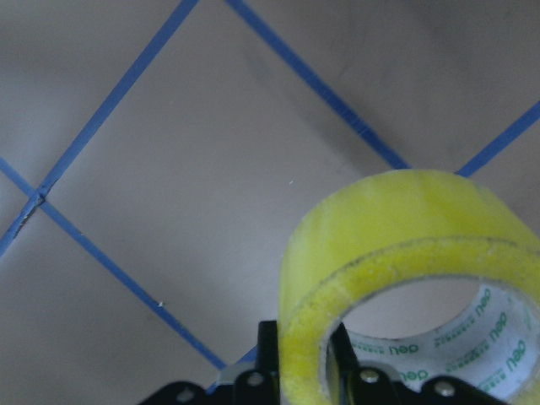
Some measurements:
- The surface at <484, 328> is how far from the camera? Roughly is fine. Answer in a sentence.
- The distance between the camera and the surface at <484, 328> comes out to 172 mm.
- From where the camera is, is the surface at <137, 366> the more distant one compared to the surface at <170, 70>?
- yes
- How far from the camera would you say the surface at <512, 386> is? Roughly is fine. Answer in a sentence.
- The camera sees the surface at <512, 386> at a depth of 148 mm.
